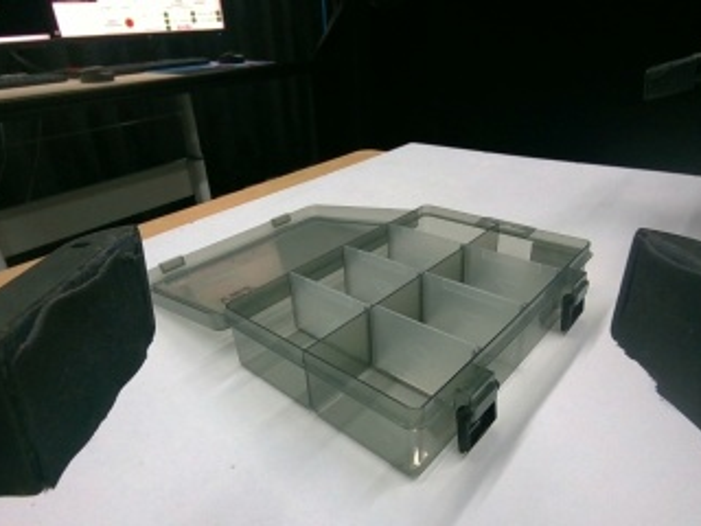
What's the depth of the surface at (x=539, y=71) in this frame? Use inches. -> 41.4in
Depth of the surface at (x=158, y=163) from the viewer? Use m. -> 2.196m
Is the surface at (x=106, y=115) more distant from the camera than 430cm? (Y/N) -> N
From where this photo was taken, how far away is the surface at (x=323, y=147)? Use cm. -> 176.1cm
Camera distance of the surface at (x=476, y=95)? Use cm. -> 121.0cm
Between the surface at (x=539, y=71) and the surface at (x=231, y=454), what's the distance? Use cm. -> 108.8cm
